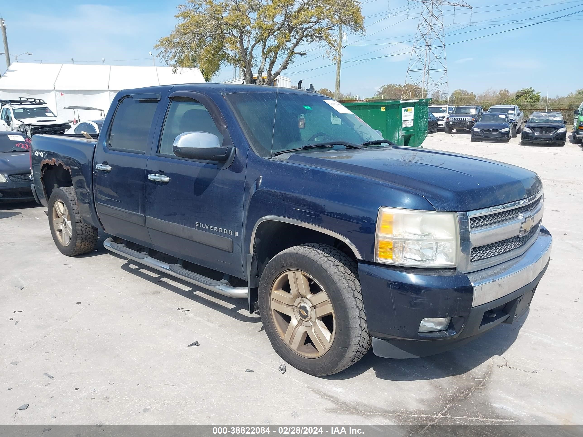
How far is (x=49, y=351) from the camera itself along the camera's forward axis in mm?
3521

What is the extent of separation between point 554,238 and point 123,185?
563 centimetres

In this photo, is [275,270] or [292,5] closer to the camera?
[275,270]

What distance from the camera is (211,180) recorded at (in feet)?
11.8

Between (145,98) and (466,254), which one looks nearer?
(466,254)

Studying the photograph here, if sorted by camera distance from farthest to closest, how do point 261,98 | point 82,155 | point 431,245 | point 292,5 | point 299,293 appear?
point 292,5 → point 82,155 → point 261,98 → point 299,293 → point 431,245

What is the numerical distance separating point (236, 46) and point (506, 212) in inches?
1141

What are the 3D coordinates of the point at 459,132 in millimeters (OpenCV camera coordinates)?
(10308, -5282, 29172)

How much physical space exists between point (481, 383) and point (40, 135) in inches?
227

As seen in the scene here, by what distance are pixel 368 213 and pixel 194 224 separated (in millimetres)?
1615

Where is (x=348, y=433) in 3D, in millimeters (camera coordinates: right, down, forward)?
(317, 1185, 2625)

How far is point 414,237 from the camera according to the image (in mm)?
2613

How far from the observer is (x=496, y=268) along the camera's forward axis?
9.38 ft

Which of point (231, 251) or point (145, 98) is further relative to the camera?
point (145, 98)

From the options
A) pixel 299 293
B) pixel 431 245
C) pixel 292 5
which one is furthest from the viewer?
pixel 292 5

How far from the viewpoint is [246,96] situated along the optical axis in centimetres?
385

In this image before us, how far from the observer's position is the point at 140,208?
428 centimetres

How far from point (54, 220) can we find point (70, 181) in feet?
1.70

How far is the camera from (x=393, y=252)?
2.64 metres

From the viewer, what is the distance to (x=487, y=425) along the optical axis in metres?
2.70

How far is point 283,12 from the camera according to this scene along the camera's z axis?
2877cm

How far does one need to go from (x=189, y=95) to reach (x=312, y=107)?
3.43 ft

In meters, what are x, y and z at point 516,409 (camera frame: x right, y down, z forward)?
(1.36, 1.15, 2.87)
